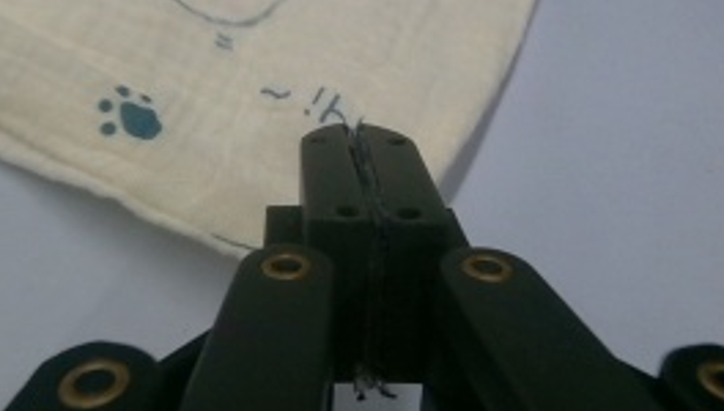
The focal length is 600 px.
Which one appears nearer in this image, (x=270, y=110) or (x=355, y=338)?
(x=355, y=338)

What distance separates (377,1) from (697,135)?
0.09m

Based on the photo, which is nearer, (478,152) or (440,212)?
(440,212)

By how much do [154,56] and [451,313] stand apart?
0.10 m

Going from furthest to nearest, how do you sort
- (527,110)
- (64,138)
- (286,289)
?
(527,110) → (64,138) → (286,289)

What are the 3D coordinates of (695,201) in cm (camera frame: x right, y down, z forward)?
(8.1, -0.1, 15.2)

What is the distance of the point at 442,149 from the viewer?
0.14m

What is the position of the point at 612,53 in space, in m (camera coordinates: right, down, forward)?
(0.067, -0.041, 0.165)

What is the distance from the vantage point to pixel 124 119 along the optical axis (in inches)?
5.18

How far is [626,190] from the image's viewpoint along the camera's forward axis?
149 millimetres

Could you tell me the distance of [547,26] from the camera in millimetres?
166

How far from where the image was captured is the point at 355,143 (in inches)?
4.40

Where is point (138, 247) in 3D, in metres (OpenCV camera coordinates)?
(-0.047, 0.009, 0.122)

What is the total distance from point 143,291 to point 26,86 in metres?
0.06

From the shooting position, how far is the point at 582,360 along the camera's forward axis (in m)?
0.06

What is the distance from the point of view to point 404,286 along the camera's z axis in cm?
8.4

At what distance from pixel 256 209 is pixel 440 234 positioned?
0.05m

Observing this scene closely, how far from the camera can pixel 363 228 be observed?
83mm

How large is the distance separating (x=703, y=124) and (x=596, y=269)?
5.6 centimetres

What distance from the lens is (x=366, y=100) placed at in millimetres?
145

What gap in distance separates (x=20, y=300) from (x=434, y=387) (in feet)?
0.28

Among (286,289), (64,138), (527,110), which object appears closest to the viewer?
(286,289)
